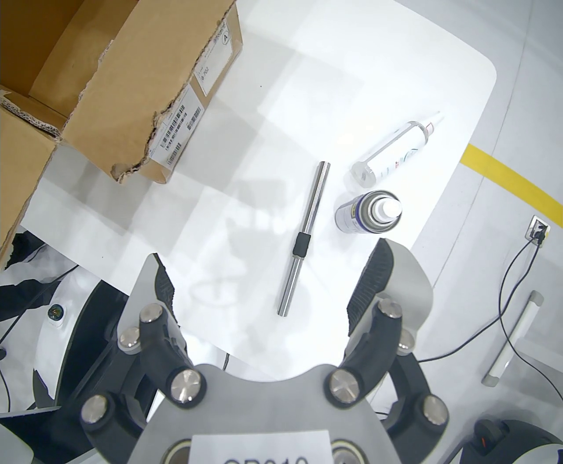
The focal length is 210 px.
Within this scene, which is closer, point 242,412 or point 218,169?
point 242,412

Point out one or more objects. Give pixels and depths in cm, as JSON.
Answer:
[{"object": "slim silver metal rod", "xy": [310, 219], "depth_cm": 30.3}, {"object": "upright white-capped spray can", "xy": [368, 213], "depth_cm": 21.1}]

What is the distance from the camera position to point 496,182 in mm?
859

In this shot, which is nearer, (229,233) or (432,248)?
(229,233)

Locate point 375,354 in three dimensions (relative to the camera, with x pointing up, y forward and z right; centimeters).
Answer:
(-3.8, 6.6, 3.2)

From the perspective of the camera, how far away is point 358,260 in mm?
311

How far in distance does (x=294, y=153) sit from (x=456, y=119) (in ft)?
0.83

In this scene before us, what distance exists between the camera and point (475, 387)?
87.0cm

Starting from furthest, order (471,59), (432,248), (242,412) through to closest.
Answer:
(432,248)
(471,59)
(242,412)

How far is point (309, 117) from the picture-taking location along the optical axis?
0.996ft

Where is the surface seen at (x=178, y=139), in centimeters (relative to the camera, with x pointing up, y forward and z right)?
(13.0, 28.4, -13.2)

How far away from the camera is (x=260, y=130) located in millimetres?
308

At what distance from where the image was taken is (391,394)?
0.87m

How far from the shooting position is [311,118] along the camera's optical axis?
0.30 metres

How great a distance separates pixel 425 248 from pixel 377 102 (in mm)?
792

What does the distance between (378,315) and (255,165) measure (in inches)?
10.93

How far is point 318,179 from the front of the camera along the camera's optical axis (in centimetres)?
30.0

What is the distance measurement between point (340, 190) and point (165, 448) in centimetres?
30.9
